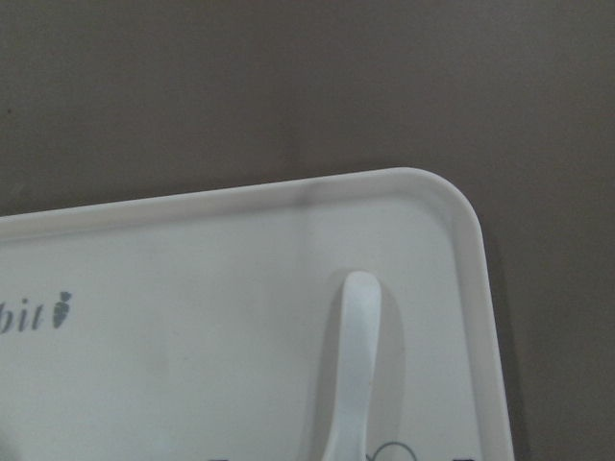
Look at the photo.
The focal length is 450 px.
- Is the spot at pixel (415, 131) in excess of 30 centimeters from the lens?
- No.
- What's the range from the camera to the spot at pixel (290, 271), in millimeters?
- 208 millimeters.
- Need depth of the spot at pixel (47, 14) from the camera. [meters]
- 0.22 meters.
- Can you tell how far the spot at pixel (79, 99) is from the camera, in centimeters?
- 22 centimeters.
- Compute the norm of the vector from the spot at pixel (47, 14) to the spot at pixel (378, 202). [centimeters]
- 19 centimeters.
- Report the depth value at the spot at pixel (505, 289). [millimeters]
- 207 millimeters.
